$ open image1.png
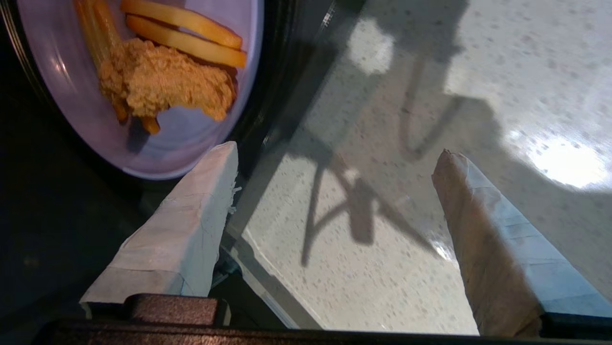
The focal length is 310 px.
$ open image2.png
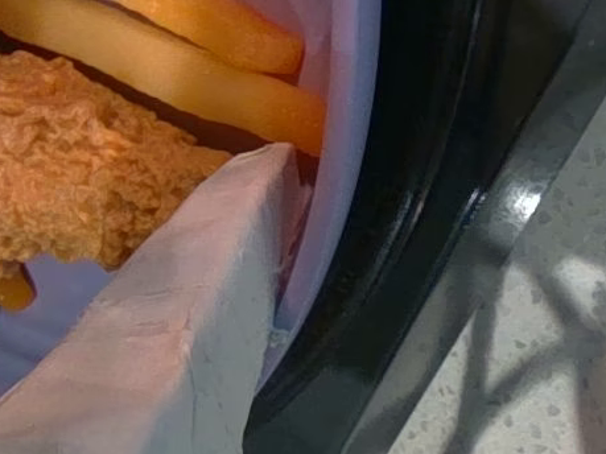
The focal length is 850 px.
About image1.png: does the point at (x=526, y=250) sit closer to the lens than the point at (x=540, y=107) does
yes

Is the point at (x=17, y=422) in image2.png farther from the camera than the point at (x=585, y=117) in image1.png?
no

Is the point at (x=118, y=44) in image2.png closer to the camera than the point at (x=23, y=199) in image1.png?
yes

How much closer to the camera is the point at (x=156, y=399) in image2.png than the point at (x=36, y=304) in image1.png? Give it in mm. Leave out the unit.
120

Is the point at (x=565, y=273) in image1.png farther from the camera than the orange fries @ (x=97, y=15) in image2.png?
no

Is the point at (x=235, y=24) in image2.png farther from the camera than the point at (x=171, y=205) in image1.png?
yes

